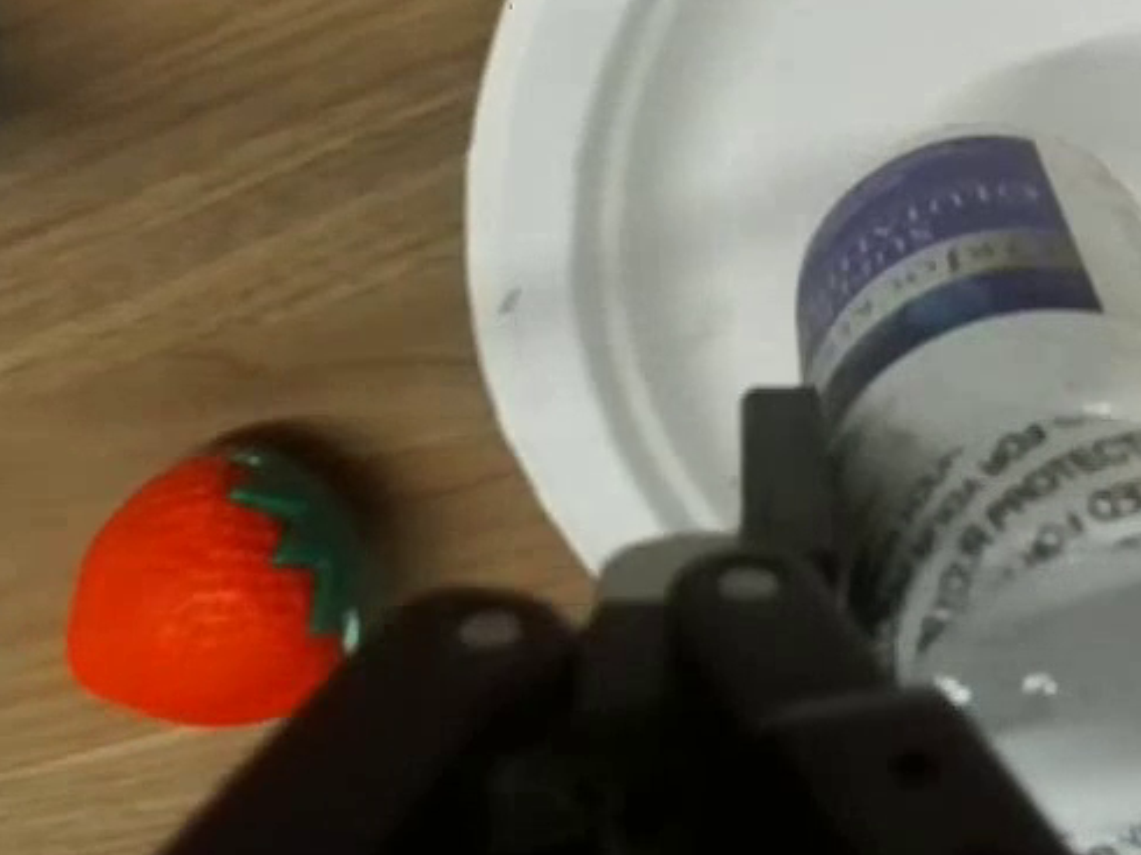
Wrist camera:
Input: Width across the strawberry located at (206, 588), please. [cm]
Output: 4 centimeters
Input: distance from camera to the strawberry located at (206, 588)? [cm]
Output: 26 centimeters
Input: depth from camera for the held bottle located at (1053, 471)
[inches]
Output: 6 inches
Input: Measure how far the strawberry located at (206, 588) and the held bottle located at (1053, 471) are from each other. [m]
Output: 0.16 meters
